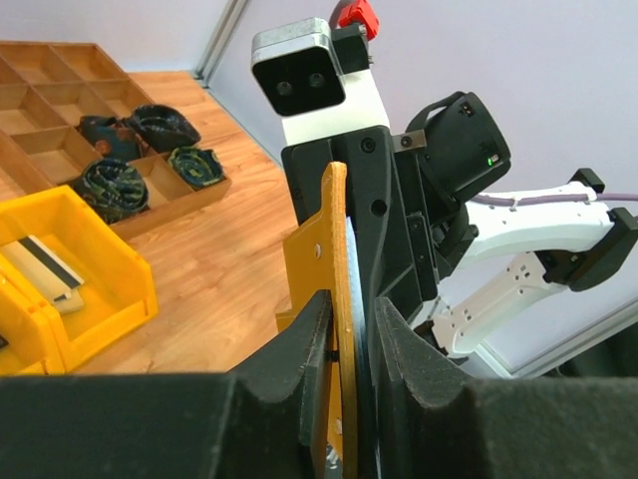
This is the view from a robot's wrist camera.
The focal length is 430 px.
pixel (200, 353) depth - 57.4 cm
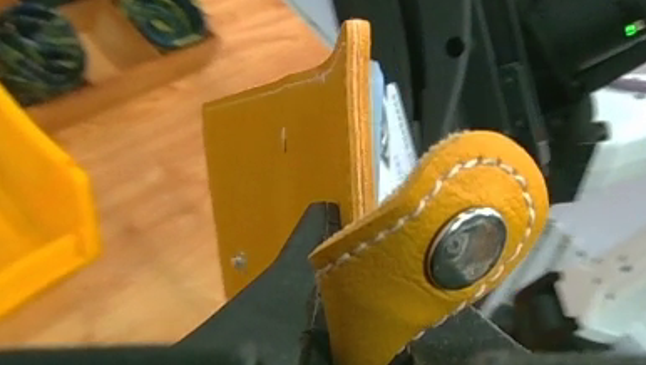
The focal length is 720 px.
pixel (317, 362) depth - 7.6 cm
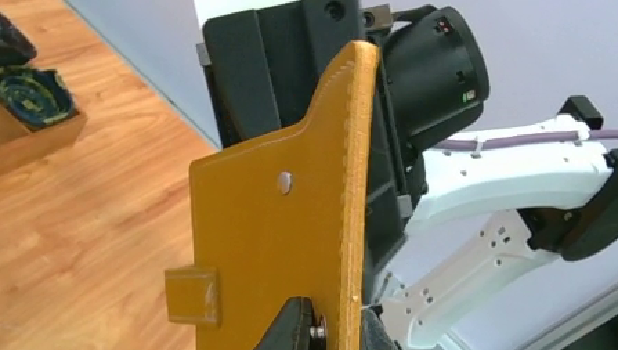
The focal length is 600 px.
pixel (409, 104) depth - 31.3 cm
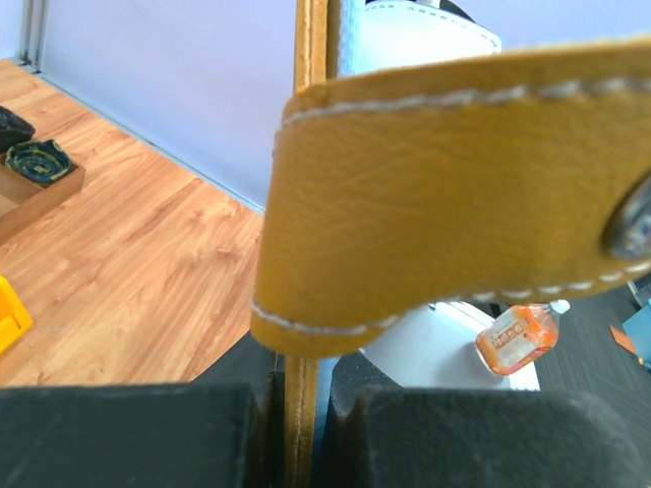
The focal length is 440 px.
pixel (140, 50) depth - 87.2 cm
